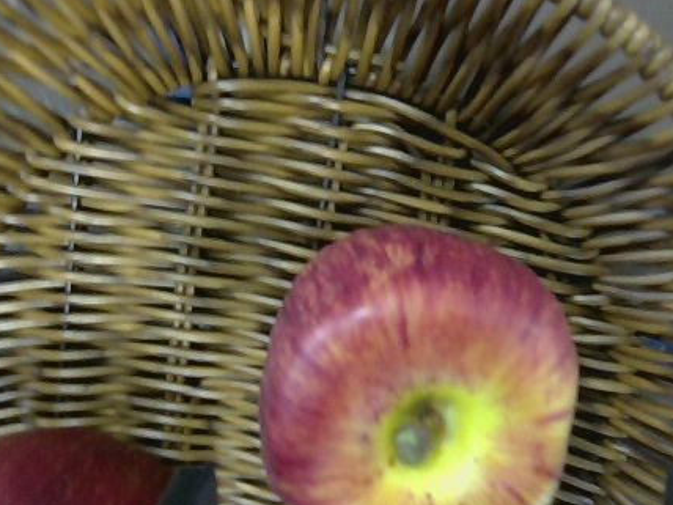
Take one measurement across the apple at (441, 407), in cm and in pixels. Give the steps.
True span: about 5.9 cm
Opposite edges: (263, 374), (569, 432)
Apparent span = sqrt((569 - 263)^2 + (432 - 374)^2) = 311 px
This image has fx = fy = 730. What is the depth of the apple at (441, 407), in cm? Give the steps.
Depth = focal length * true span / apparent span = 730 * 5.9 / 311 = 13.8 cm
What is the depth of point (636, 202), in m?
0.173
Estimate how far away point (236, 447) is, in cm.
20.4
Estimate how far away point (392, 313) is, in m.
0.131
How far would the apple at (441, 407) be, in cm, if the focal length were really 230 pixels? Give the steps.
Depth = focal length * true span / apparent span = 230 * 5.9 / 311 = 4.4 cm
